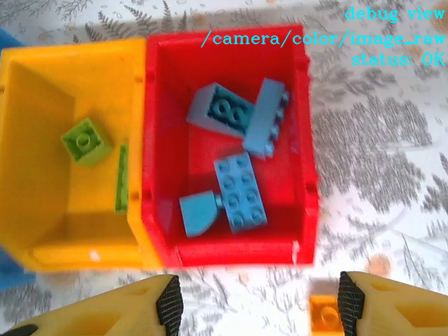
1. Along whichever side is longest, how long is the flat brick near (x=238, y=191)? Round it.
about 6 centimetres
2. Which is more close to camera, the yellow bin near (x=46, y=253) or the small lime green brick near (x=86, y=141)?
the yellow bin
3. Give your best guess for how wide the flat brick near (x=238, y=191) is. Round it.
about 3 centimetres
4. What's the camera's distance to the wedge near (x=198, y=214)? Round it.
about 25 centimetres
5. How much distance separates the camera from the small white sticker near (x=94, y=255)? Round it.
about 25 centimetres
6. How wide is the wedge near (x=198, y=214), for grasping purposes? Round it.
about 3 centimetres
